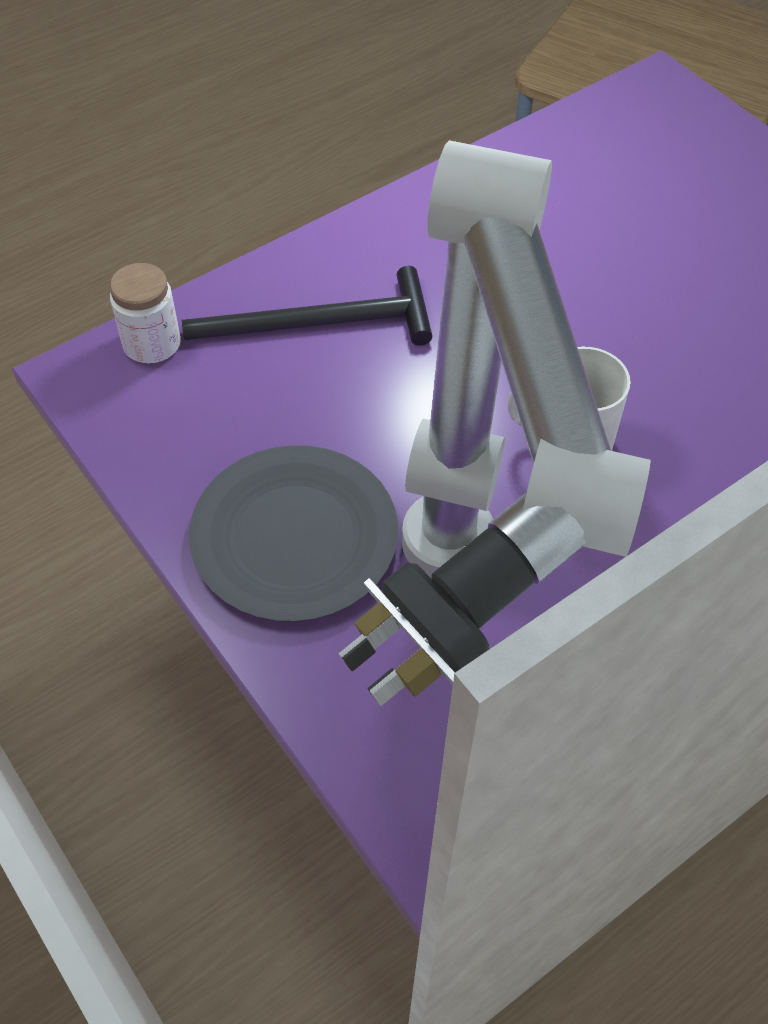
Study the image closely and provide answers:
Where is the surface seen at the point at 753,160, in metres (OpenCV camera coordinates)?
(0.511, -0.486, 1.624)

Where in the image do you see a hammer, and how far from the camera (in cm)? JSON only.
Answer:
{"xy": [325, 314], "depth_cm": 142.8}

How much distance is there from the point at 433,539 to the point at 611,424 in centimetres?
23.3

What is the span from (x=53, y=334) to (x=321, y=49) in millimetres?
1065

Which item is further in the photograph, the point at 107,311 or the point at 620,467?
the point at 107,311

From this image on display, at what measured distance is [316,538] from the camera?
1.27 metres

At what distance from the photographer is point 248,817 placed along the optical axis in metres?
1.80

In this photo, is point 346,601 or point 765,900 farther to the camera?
point 765,900

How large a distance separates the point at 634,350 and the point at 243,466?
498 millimetres

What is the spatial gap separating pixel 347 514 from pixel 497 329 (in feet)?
1.44

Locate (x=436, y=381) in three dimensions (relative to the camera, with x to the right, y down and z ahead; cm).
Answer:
(4.7, -11.7, 105.7)

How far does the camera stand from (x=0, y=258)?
2.47 metres

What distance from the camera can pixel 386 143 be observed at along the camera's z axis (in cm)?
268.0

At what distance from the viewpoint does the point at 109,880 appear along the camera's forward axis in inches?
68.81

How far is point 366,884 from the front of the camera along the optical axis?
174.7 centimetres

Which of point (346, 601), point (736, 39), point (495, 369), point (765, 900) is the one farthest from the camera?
point (736, 39)

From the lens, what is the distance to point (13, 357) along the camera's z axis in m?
2.31

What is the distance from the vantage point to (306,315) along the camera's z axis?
1.43m
